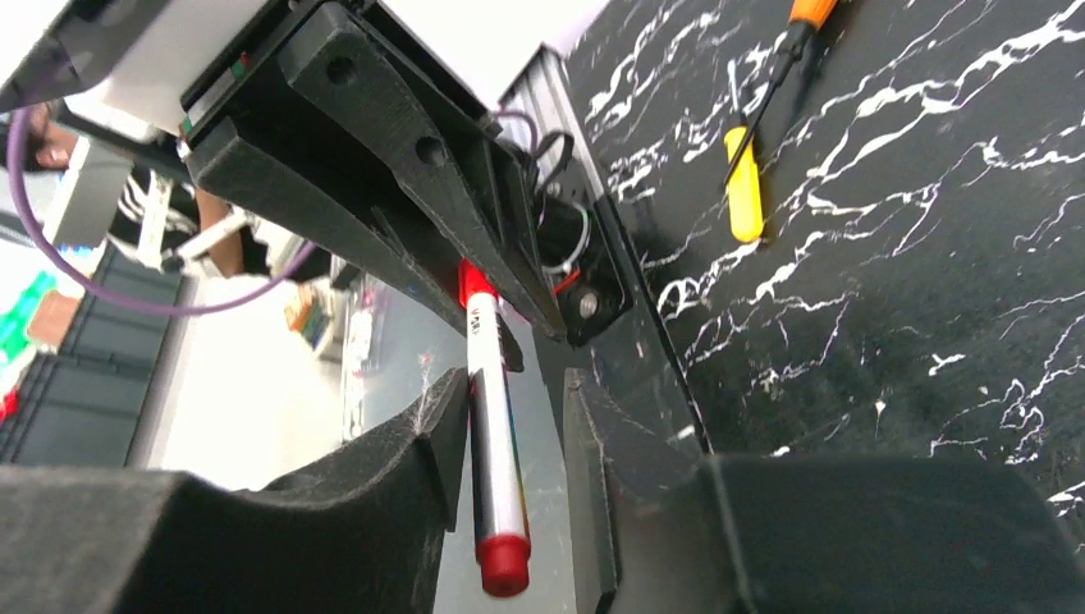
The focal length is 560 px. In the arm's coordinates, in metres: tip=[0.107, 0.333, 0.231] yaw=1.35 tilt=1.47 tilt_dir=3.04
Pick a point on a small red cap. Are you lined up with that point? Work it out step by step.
Small red cap: pixel (503, 550)
Spot straight below the gripper: (514, 378)
Offset right in the image ≈ 0.023 m
Offset up in the image ≈ -0.047 m
Image right, in the arm's axes = (cos(yaw), sin(yaw)) = (cos(1.35), sin(1.35)) = (0.219, 0.976)
Image up, in the arm's axes = (-sin(yaw), cos(yaw)) = (-0.976, 0.219)
Move = offset right × image right + offset up × image up = 0.023 × (0.219, 0.976) + (-0.047) × (-0.976, 0.219) = (0.051, 0.012) m
Target = tip + move = (0.107, 0.333) + (0.051, 0.012) = (0.158, 0.345) m
Length of the move = √(0.051² + 0.012²) = 0.052 m
Lined up (within 0.02 m)? 0.052 ≥ 0.02, so no
